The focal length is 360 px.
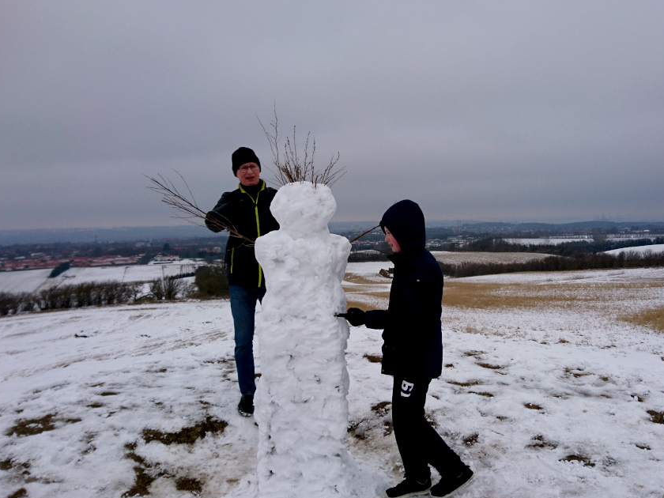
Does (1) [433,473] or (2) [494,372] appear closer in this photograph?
(1) [433,473]

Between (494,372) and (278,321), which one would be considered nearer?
(278,321)

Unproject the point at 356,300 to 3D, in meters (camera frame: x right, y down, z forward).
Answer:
(1.65, 3.47, 23.72)

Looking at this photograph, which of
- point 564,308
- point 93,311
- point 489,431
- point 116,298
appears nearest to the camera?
point 489,431

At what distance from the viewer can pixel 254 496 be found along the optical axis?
2858mm

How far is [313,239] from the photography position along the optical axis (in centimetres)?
297

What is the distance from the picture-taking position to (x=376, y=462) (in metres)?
3.37

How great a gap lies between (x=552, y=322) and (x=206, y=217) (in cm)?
1591

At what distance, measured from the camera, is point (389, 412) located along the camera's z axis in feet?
14.1

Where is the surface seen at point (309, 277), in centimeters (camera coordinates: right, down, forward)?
(-18, 24, 290)

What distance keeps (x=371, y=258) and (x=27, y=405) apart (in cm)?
4795

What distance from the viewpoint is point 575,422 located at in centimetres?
394

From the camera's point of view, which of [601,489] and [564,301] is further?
[564,301]

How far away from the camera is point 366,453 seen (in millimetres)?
3530

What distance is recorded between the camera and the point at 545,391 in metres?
4.83

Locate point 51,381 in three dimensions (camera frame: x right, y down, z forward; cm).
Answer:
(-403, 191, 530)

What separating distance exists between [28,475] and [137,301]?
27.9 meters

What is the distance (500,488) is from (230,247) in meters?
3.41

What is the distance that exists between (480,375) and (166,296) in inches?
1238

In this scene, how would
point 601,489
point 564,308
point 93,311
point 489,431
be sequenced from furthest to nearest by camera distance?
point 93,311 → point 564,308 → point 489,431 → point 601,489

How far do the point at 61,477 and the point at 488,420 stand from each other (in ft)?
13.9

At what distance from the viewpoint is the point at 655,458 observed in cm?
325

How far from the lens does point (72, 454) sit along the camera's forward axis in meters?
3.45
